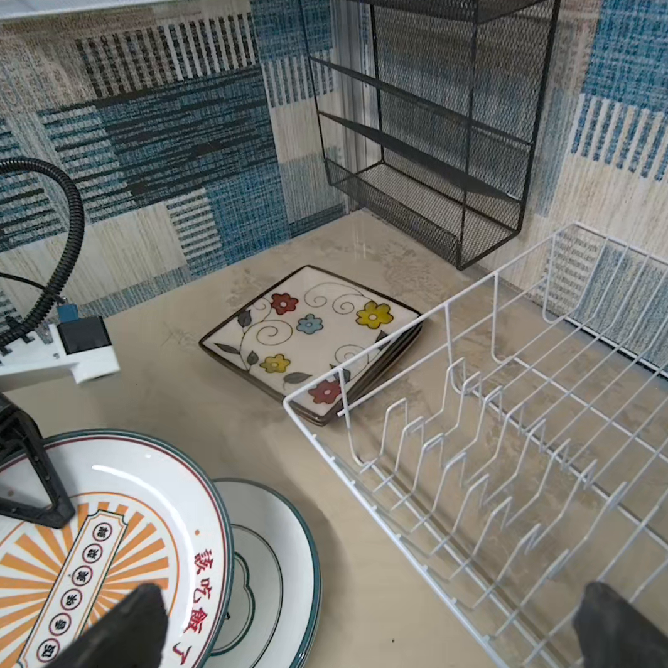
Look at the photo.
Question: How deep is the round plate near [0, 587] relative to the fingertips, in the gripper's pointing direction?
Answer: 136mm.

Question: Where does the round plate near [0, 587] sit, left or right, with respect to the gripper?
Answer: Left.

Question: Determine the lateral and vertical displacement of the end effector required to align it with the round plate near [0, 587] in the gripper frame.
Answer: Left 260mm, then down 167mm.

